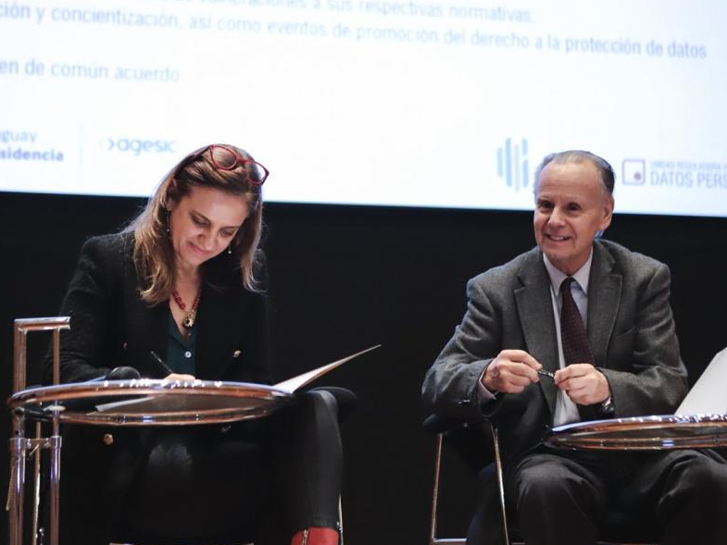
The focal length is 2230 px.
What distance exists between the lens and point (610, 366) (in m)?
5.82

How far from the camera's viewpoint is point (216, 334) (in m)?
5.52

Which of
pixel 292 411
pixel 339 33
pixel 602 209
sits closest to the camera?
pixel 292 411

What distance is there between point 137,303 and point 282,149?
2326 mm

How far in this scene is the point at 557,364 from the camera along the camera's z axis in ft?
19.1

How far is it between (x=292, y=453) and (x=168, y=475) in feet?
1.08

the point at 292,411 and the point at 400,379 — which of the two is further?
the point at 400,379

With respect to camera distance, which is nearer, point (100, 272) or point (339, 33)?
point (100, 272)

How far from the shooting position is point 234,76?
7.61 m

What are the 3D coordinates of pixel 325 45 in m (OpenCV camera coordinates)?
(-0.13, -0.79, 7.78)

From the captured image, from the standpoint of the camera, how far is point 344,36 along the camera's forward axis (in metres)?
7.81

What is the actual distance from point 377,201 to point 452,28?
713 mm

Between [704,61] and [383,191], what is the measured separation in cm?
142

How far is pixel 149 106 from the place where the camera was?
24.5 feet

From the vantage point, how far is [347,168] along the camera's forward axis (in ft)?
25.3

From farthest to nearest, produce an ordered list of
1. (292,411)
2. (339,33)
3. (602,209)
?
(339,33)
(602,209)
(292,411)

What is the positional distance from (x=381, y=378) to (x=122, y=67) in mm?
1557

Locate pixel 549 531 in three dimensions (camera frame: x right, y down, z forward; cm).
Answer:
(42, 58, 499)

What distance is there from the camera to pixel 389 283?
26.8 ft

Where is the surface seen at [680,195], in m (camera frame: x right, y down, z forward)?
(1.16, -0.28, 8.14)

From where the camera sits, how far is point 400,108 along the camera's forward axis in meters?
7.86

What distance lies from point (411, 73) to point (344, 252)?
70cm

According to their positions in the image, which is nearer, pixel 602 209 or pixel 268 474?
pixel 268 474
